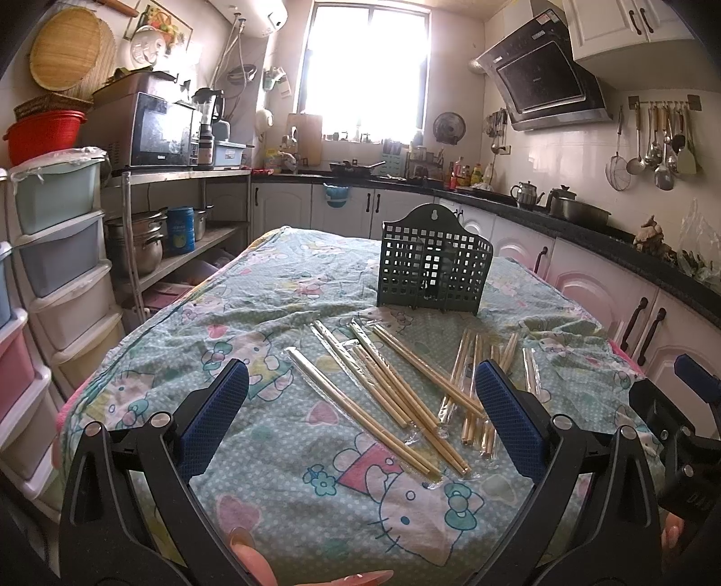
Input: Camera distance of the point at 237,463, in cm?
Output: 16.2 cm
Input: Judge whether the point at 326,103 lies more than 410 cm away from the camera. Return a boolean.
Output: false
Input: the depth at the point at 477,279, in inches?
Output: 16.5 in
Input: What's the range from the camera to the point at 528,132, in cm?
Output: 142.2 cm
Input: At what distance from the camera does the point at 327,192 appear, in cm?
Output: 166.8 cm
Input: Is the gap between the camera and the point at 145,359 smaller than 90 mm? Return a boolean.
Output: false
